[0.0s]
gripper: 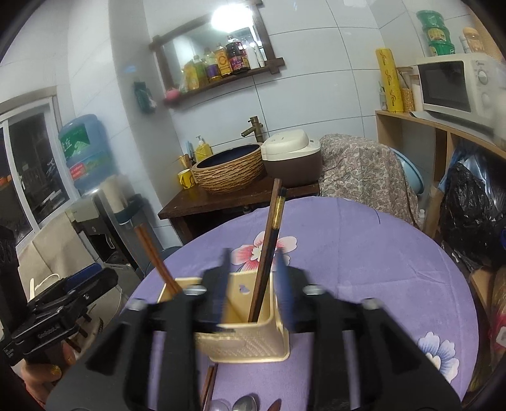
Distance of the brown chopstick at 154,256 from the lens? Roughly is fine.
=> Approx. 9 in
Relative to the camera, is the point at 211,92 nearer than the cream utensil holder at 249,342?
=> No
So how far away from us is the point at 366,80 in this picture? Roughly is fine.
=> Approx. 33 in
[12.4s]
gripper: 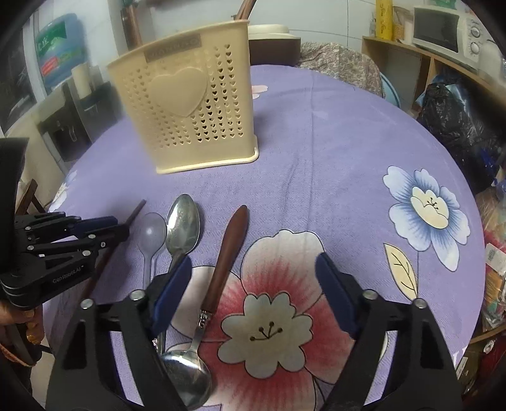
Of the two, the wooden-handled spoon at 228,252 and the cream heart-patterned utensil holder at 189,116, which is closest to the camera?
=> The wooden-handled spoon
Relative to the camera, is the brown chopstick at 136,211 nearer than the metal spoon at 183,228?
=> No
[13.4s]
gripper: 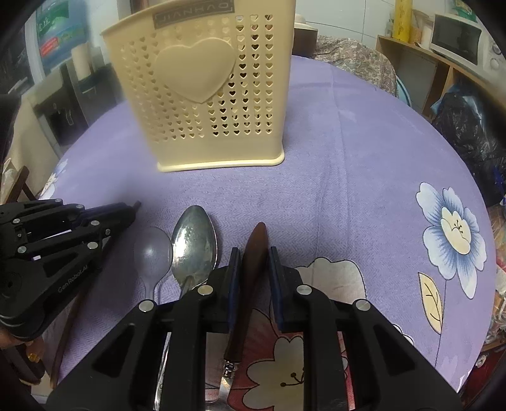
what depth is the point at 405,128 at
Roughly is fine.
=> Approx. 9 in
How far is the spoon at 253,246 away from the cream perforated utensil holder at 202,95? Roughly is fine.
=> Approx. 4 in
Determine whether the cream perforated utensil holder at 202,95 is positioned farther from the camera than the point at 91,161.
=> No
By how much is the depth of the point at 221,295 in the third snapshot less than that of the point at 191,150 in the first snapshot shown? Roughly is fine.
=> 44 in
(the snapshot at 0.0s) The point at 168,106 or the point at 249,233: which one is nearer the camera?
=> The point at 249,233
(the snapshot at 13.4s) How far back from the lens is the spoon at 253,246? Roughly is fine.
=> Approx. 5 in
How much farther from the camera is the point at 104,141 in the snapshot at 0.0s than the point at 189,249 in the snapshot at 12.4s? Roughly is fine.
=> 25 in
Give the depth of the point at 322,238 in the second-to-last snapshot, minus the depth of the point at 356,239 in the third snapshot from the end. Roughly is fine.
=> -10 in
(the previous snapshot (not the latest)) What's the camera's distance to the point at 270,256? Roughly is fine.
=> Approx. 6 in
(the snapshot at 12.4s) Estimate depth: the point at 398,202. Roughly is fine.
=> Approx. 7 in
